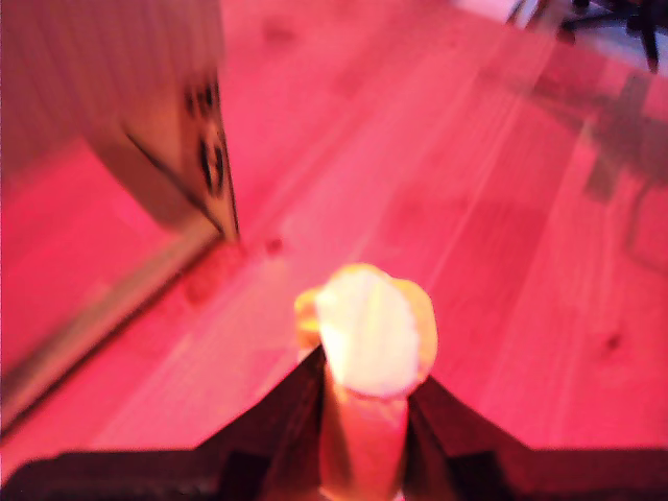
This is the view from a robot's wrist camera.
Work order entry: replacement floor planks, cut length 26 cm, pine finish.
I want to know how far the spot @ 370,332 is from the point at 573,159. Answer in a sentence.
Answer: distance from the spot @ 370,332 to the point at 573,159 is roughly 31.3 centimeters
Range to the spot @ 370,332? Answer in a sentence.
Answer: The camera depth at the spot @ 370,332 is 9.2 centimeters.
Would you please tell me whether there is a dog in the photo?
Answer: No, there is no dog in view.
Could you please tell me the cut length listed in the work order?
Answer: 26 cm
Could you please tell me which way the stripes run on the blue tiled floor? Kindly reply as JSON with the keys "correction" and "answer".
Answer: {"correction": "The floor is not blue tile; it looks like wooden planks in a pinkish-red light.", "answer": "The plank lines run diagonally, from lower left to upper right."}
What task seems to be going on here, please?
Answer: The gripper seems to be holding or moving a pale-topped object with yellowish edges above the floor.
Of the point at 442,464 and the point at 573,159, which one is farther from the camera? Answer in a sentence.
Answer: Of the point at 573,159 and the point at 442,464, the one sitting further away is the point at 573,159.
